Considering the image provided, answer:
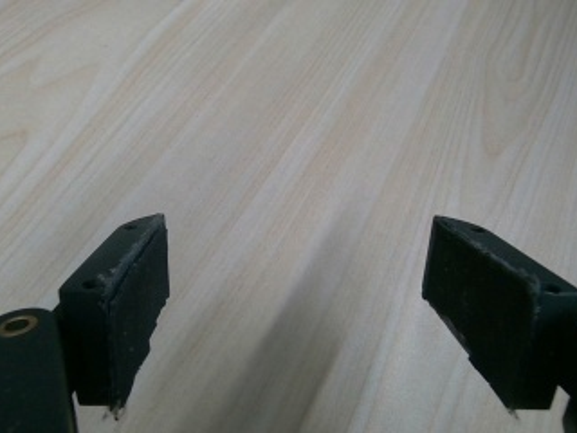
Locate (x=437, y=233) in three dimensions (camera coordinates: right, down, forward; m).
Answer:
(0.034, 0.004, 0.093)

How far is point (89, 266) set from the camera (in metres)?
0.065

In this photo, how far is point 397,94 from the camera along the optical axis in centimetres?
18.5

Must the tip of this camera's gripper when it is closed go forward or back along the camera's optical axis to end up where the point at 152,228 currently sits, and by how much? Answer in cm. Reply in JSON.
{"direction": "back", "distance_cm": 3.5}

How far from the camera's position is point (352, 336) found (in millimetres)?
136

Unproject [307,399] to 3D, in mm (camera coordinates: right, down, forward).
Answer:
(6, 59, 125)

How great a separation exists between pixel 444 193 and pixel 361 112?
0.050 metres

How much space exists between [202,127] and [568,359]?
5.39 inches

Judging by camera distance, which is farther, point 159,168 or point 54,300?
point 159,168

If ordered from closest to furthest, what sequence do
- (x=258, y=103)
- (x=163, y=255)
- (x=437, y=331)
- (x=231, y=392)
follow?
(x=163, y=255)
(x=231, y=392)
(x=437, y=331)
(x=258, y=103)

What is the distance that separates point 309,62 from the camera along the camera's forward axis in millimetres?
184

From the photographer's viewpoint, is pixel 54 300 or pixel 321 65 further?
pixel 321 65

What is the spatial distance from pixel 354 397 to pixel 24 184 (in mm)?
138

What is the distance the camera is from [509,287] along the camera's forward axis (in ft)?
0.242

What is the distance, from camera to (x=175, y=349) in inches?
4.89

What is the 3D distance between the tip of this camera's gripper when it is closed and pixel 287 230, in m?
0.034

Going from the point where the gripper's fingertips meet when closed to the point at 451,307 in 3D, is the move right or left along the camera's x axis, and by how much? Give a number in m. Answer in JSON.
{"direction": "right", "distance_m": 0.034}

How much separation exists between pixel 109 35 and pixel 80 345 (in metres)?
0.157

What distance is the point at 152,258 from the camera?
0.077 m

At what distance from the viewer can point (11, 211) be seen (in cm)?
13.2

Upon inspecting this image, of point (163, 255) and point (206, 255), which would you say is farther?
point (206, 255)

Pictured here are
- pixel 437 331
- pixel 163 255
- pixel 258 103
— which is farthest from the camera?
pixel 258 103

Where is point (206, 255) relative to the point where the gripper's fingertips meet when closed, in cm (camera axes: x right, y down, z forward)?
(-3.2, 0.6, 2.5)

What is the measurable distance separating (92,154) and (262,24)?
103 millimetres

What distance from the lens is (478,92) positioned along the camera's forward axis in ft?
0.637

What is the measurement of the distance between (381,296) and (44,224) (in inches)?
4.84

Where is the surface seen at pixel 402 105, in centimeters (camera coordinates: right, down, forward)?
(5.2, -5.1, 18.3)
